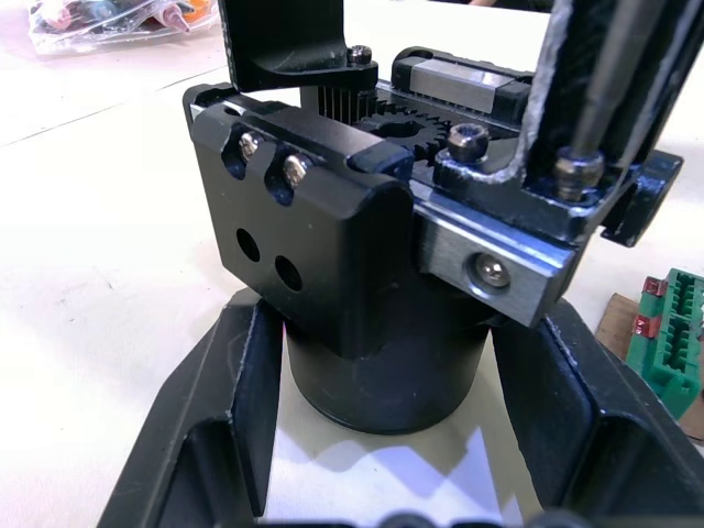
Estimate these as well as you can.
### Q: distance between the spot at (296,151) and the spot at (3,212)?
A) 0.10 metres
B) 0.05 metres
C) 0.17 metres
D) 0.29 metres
C

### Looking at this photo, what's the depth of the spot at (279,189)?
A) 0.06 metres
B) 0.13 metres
A

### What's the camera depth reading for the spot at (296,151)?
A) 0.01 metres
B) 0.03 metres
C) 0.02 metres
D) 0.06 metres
D

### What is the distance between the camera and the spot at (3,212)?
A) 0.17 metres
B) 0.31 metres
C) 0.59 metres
A

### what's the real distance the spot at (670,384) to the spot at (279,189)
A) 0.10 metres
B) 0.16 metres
A

